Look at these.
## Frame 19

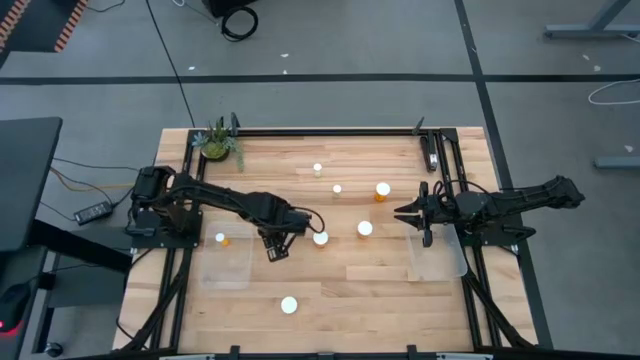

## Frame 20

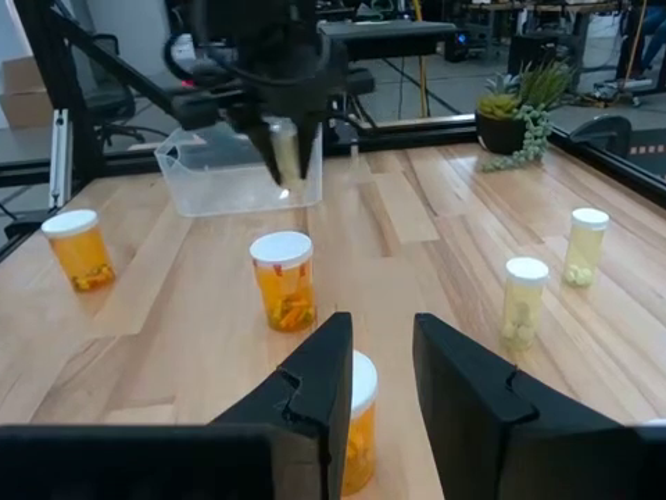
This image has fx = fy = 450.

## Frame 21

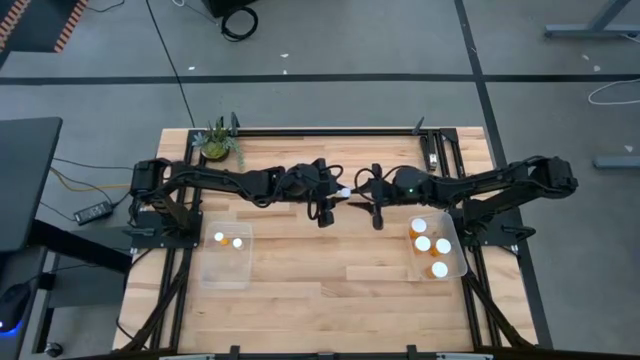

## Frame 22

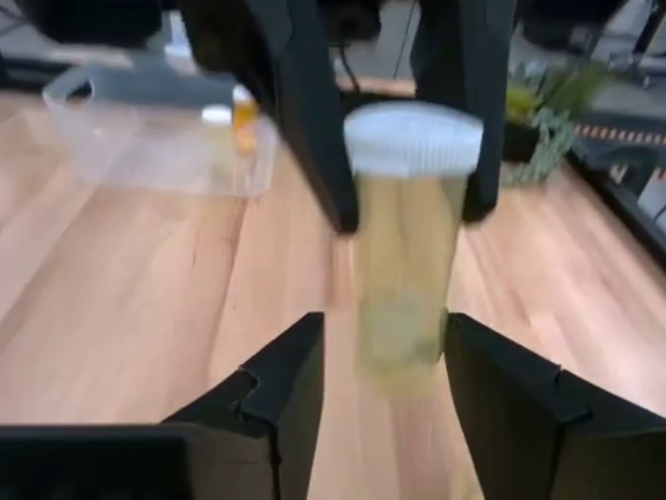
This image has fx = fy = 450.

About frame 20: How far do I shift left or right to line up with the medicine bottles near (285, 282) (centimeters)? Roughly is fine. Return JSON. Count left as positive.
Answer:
{"left_cm": 6}
